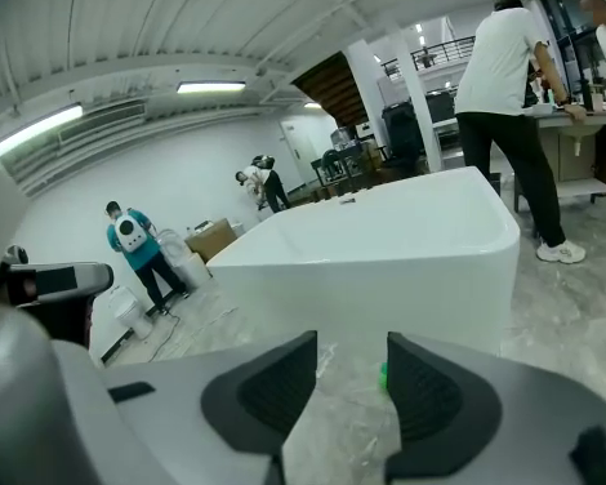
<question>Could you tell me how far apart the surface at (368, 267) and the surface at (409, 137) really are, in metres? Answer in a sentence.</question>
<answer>Going straight from the surface at (368, 267) to the surface at (409, 137) covers 3.1 m.</answer>
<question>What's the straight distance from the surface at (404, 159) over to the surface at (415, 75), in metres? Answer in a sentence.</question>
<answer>The actual distance between the surface at (404, 159) and the surface at (415, 75) is close to 1.4 m.</answer>
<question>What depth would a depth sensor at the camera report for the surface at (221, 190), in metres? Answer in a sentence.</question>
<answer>From where the picture was taken, the surface at (221, 190) is about 3.9 m away.</answer>
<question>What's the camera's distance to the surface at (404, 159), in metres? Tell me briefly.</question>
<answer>The surface at (404, 159) sits 2.6 m from the camera.</answer>
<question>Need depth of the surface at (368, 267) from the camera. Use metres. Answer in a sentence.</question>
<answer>Along the camera's viewing axis, the surface at (368, 267) is 0.5 m out.</answer>
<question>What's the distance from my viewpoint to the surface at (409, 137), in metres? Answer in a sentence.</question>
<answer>Along the camera's viewing axis, the surface at (409, 137) is 2.5 m out.</answer>
